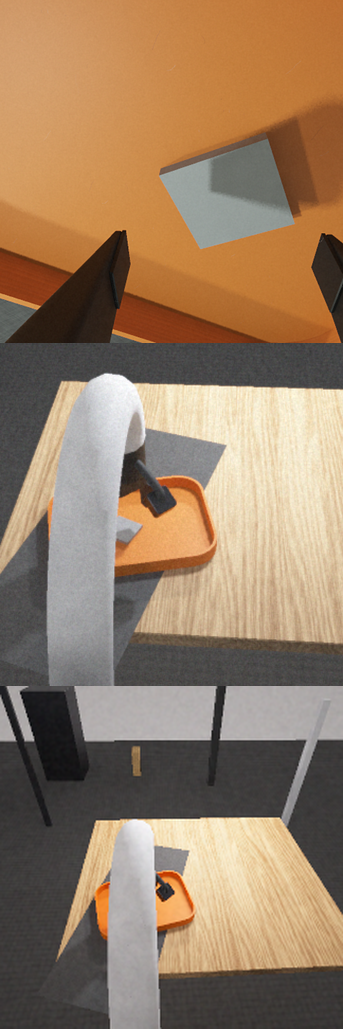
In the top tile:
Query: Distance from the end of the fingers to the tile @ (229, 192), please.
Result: 43 millimetres
